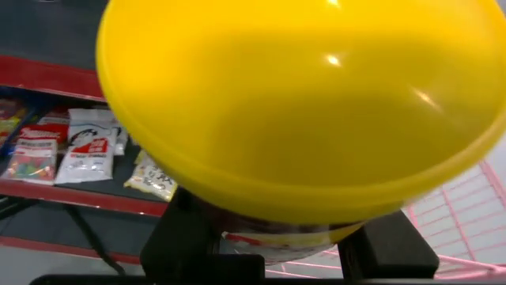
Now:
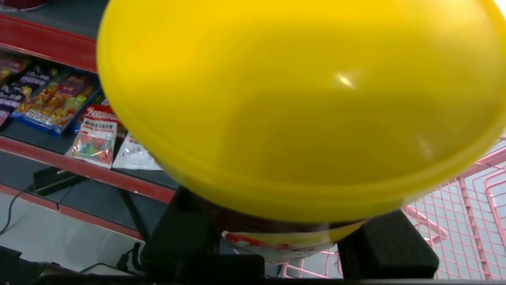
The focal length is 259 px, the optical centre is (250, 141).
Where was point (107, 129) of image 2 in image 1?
[45, 147]
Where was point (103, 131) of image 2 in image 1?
[41, 149]
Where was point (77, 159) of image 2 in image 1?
[15, 180]
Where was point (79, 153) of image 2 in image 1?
[16, 175]
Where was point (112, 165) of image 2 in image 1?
[55, 182]
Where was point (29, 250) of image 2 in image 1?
out of view
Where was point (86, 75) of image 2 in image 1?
[20, 97]
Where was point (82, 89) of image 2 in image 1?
[14, 111]
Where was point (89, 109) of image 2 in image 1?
[24, 130]
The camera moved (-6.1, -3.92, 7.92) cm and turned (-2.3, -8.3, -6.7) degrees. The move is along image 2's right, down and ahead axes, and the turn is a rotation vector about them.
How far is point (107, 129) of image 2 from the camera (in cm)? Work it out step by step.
Same point in image 1: (45, 147)
Lens distortion: small
With the camera's turn undone = (45, 147) rotated by (2.3, 8.3, 6.7) degrees = (101, 117)
Disparity in y = 117 - 129 = -12 px
Pixels from centre = 117 - 141 = -24 px
Depth = (focal length · move down - pixels from centre · move ahead) / disparity = (259 · (-3.92) - (-24) · 7.92) / (-12) = (-1015.28 - (-190.08)) / (-12) = -825.2 / (-12) = 68.8 cm
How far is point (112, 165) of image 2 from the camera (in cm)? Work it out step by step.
Same point in image 1: (55, 182)
Lens distortion: small
With the camera's turn undone = (55, 182) rotated by (2.3, 8.3, 6.7) degrees = (106, 149)
Disparity in y = 149 - 165 = -16 px
Pixels from centre = 149 - 141 = 8 px
Depth = (focal length · move down - pixels from centre · move ahead) / disparity = (259 · (-3.92) - 8 · 7.92) / (-16) = (-1015.28 - 63.36) / (-16) = -1078.64 / (-16) = 67.4 cm
